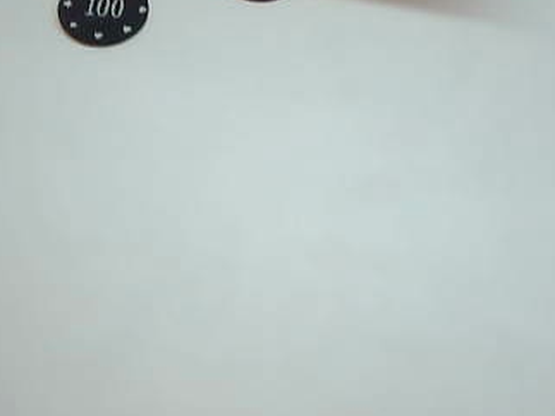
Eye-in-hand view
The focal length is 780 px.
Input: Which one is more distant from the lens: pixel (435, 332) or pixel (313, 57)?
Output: pixel (313, 57)
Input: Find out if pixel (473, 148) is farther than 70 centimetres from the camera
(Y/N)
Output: N.
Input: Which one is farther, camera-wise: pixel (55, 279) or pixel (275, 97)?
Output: pixel (275, 97)
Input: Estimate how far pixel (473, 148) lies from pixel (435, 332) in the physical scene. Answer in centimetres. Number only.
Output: 7.7
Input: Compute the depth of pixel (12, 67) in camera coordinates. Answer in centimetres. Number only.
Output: 31.2
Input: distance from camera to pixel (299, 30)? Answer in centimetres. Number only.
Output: 32.9
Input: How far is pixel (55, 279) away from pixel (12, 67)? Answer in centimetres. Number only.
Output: 9.6
